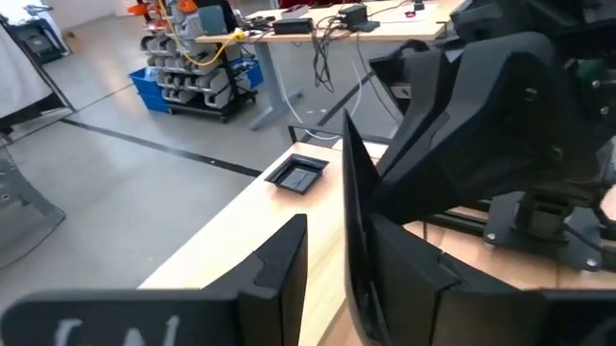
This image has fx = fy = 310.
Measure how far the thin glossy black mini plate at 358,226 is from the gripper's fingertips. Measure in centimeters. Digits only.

0.7

